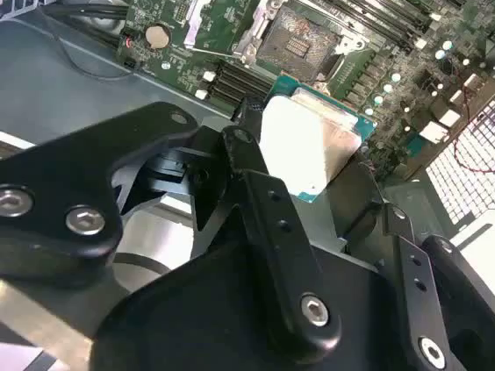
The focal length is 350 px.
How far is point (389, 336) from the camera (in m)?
0.072
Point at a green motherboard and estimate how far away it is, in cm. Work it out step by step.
Position in the image: (384, 31)
Edges: (125, 64), (492, 64)
Size in pixels = 492 - 125 = 367 px
Physical size ≈ 33.2 cm
Depth = focal length * physical size / size in pixels = 350 * 33.2 / 367 = 31.7 cm
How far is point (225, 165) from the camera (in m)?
0.101
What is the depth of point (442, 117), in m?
0.317
